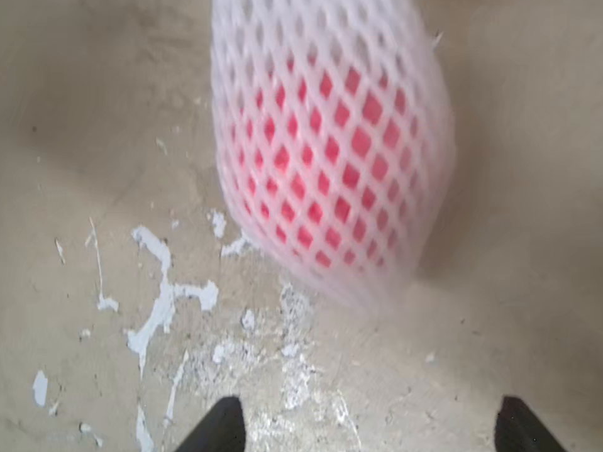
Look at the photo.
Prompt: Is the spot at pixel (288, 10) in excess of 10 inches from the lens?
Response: No

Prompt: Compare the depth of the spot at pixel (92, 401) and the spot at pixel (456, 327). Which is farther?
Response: The spot at pixel (92, 401)

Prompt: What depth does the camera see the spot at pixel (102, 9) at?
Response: 12.4 inches

